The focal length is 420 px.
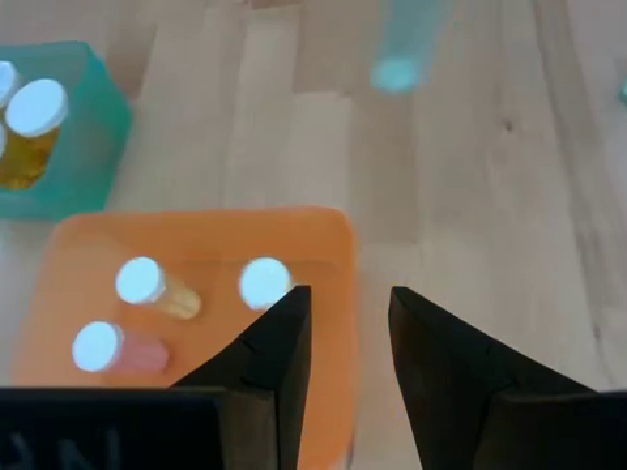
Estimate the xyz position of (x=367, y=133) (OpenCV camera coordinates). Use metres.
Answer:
(0.041, -0.077, 0.321)

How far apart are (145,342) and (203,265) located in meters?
0.068

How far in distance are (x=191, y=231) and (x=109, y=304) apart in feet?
0.321

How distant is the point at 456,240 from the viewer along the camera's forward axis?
27.8 centimetres

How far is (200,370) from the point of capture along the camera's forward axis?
0.214 feet

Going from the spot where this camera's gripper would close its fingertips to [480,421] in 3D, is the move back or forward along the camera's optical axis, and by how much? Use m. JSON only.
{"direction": "back", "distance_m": 0.048}

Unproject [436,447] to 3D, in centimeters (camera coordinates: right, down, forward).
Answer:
(2.2, 3.9, 7.6)

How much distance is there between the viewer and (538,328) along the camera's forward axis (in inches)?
9.81

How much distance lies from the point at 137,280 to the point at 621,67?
0.359 m

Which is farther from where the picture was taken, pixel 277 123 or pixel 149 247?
pixel 277 123

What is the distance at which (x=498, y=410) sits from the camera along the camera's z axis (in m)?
0.056

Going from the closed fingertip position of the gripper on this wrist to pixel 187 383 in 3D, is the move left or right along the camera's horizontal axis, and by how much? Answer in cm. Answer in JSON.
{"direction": "left", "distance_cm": 2.8}

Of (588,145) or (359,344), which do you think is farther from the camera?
(588,145)

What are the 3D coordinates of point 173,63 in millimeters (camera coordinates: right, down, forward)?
(-130, -158, 388)

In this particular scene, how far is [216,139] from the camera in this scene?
34.6 centimetres

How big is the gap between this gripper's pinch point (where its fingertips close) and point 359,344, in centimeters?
16.4

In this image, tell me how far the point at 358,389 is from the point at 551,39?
0.297 m

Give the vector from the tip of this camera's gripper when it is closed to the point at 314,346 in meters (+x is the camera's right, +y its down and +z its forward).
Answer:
(-0.009, 0.051, 0.158)

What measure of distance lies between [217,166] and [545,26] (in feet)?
0.915

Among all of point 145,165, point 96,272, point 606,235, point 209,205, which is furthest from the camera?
point 145,165

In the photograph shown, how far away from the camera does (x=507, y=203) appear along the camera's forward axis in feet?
0.923

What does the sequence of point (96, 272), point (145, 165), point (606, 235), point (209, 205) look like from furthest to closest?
point (145, 165)
point (209, 205)
point (96, 272)
point (606, 235)

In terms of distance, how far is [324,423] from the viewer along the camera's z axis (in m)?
0.250

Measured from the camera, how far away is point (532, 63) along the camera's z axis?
0.319 m

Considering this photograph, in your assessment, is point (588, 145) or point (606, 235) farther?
point (588, 145)

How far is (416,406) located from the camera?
0.086 meters

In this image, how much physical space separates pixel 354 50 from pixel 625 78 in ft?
0.656
